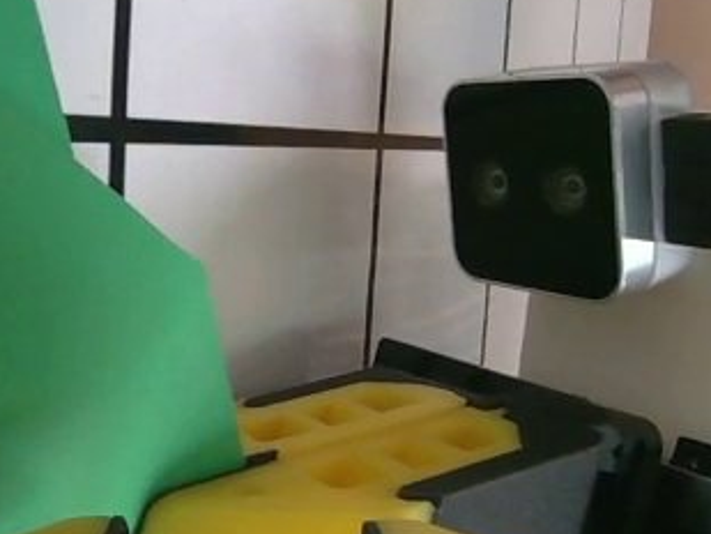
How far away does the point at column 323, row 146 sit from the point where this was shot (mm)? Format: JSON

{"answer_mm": 198}

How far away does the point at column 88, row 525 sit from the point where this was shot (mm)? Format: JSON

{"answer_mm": 85}

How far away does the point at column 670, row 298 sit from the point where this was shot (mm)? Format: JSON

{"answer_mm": 178}

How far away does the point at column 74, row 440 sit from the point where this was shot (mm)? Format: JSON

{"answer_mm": 118}

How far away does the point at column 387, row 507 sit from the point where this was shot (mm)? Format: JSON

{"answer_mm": 123}

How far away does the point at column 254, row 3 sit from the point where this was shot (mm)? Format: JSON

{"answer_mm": 166}

